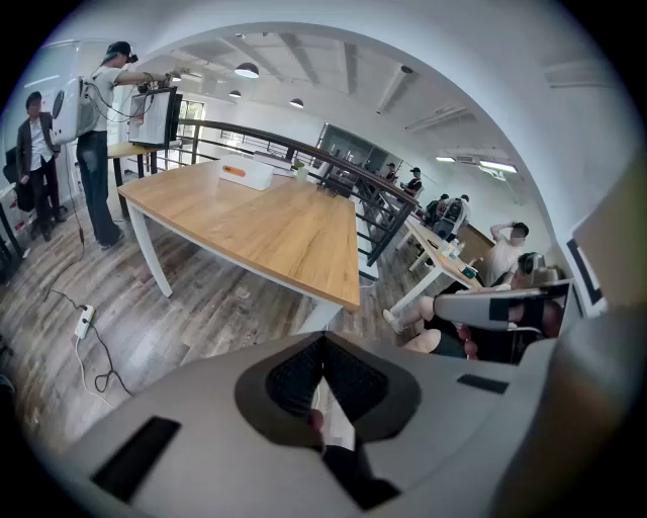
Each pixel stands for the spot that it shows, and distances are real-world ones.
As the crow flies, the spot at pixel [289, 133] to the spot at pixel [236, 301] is 7.05 m.
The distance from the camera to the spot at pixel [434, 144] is 4.32 m.
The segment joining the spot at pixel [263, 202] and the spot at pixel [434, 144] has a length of 7.26 m.
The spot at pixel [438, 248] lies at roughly 1.33 m from the camera.
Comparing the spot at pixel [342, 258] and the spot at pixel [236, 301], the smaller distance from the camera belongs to the spot at pixel [342, 258].
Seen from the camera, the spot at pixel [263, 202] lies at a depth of 0.57 m.
